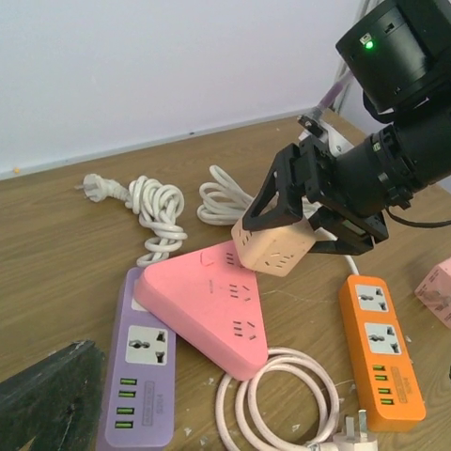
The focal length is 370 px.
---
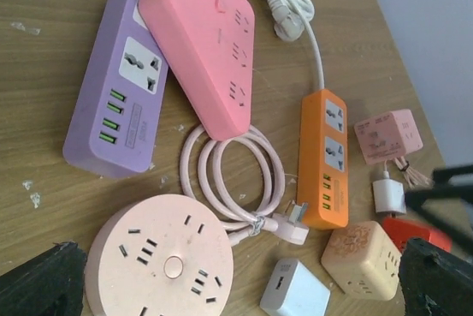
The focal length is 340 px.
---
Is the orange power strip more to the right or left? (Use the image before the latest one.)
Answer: Right
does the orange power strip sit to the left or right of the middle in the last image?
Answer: Right
